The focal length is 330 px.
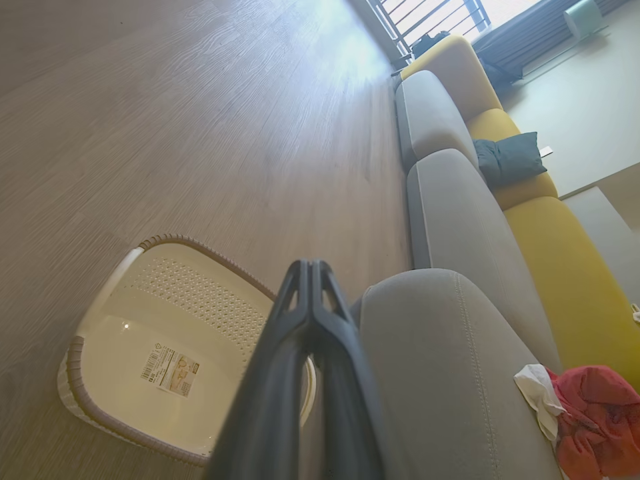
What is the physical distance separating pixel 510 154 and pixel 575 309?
104.1cm

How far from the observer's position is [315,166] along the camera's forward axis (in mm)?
1130

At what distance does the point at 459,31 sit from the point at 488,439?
369.2 centimetres

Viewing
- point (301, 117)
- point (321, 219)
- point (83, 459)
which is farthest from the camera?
point (301, 117)

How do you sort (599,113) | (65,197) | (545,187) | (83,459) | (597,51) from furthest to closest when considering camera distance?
(597,51) → (599,113) → (545,187) → (65,197) → (83,459)

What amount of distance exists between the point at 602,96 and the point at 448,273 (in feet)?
8.583

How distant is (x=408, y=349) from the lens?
61.5 centimetres

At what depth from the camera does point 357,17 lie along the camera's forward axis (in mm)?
2844

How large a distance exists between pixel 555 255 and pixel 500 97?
7.119 feet

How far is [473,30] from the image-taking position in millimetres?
3082

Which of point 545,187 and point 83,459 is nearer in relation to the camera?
point 83,459

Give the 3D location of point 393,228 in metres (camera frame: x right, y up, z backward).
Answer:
(0.316, 0.051, -1.437)

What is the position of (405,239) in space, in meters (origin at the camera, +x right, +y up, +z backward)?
(0.390, 0.002, -1.511)

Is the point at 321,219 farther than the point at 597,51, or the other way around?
the point at 597,51

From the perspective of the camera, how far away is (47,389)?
38.2cm

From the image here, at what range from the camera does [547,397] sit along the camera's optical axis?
1.799 ft

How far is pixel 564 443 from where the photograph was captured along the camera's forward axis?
542 mm

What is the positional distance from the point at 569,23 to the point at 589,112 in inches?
40.13

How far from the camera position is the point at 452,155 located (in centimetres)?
164.8

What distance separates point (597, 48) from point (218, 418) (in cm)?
373.3

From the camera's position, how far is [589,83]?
2.421 meters

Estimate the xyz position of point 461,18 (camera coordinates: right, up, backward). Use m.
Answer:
(1.350, 2.129, -3.037)

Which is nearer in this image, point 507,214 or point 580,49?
point 507,214
